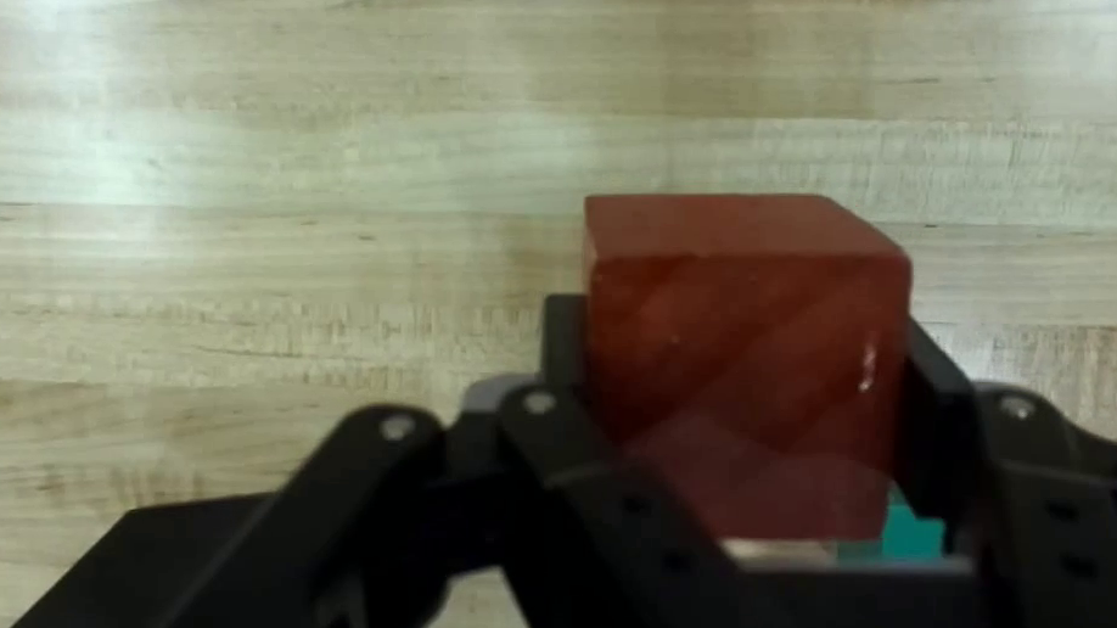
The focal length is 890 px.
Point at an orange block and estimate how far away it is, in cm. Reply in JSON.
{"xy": [746, 354], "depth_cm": 14.0}
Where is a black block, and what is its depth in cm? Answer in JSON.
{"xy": [139, 573], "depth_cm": 22.5}
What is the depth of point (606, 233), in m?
0.15
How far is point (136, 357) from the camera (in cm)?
25.4
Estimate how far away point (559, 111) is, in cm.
22.9
